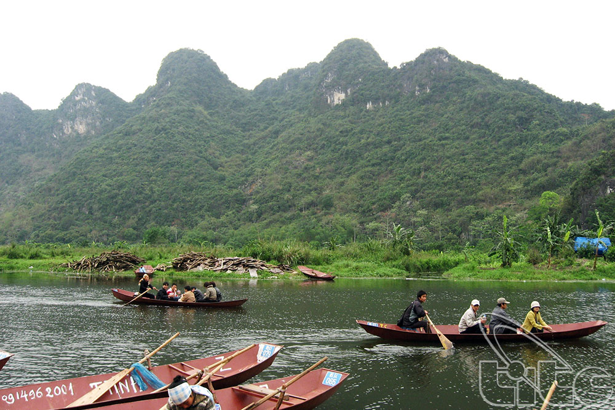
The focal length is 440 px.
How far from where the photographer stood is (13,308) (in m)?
18.3

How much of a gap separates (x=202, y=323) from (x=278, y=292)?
8636mm

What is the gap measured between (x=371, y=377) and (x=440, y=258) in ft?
103

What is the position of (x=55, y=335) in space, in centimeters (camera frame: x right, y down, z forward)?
(-794, 413, 1383)

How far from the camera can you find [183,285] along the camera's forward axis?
27312 mm

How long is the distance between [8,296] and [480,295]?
944 inches

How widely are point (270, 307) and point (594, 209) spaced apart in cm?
4462

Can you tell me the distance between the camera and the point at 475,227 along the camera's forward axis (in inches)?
2308

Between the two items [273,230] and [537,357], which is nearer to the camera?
[537,357]

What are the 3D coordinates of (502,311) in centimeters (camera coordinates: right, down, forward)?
(592, 324, 1330)

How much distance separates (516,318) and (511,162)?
231ft

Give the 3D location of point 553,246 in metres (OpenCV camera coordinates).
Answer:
(20.28, 3.45, 36.19)

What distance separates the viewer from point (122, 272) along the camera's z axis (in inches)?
1368

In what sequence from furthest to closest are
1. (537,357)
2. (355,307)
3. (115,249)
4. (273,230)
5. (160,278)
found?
(273,230), (115,249), (160,278), (355,307), (537,357)

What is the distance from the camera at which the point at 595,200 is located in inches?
1970

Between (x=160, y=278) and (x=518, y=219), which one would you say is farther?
(x=518, y=219)

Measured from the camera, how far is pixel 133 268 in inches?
1400

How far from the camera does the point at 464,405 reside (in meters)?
8.73

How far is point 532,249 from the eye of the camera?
36.7 metres

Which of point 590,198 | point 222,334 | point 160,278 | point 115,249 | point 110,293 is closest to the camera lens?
point 222,334

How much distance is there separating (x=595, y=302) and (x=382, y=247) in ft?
70.7

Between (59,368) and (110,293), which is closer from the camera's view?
(59,368)

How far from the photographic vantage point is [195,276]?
3147 cm
